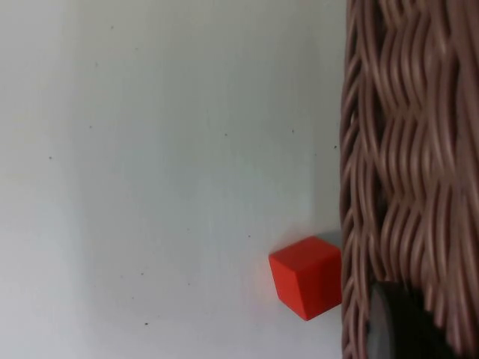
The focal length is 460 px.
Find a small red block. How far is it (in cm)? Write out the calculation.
Pixel: (306, 276)
Opposite edges: (302, 239), (321, 314)
Size in pixels = √((321 - 302)² + (314 - 239)²) = 77 px
Real size ≈ 4.1 cm
Depth = focal length · real size / size in pixels = 460 · 4.1 / 77 = 24.5 cm
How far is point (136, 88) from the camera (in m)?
0.208
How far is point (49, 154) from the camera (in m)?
0.198
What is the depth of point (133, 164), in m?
0.213
